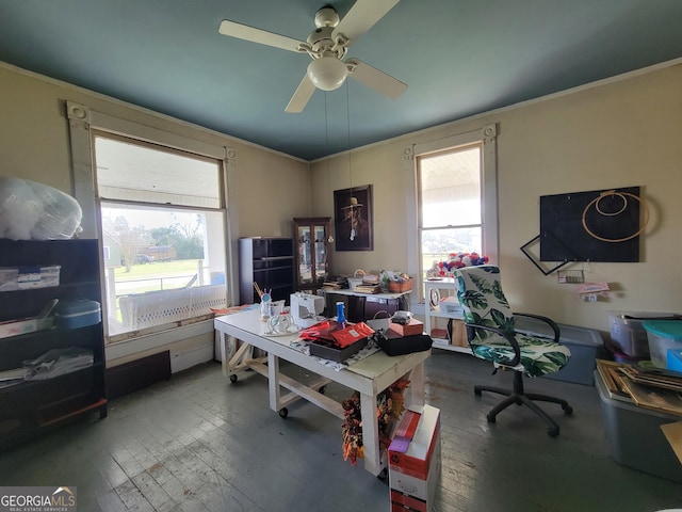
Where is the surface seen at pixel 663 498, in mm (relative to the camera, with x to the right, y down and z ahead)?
(1674, 1259, 1425)

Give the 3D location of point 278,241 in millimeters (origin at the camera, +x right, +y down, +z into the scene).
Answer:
(-950, -219, 4180)

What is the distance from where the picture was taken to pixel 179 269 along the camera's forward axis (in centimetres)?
320

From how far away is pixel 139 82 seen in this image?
7.72 feet

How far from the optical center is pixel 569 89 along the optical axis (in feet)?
8.77

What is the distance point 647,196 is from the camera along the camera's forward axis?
2.45 m

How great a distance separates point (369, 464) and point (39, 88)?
3.71m

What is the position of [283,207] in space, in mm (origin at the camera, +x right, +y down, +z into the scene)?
(-902, -767, 4340)

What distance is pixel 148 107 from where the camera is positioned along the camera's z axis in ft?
9.16

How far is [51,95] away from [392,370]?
136 inches

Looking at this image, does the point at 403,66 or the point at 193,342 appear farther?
the point at 193,342

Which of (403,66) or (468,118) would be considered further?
(468,118)

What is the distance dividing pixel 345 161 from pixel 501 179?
7.28 ft

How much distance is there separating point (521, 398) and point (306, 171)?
4.17 m

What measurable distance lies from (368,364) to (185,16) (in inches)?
93.0

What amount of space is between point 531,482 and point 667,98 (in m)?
3.21

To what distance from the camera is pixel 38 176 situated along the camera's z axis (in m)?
2.25

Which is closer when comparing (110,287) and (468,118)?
(110,287)

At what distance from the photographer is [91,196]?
2482 millimetres

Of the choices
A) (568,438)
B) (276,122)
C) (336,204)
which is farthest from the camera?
(336,204)

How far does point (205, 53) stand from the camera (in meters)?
2.02

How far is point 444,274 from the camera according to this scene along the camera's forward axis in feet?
11.0

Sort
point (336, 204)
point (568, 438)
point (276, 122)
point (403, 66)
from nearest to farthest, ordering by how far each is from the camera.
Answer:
point (568, 438), point (403, 66), point (276, 122), point (336, 204)
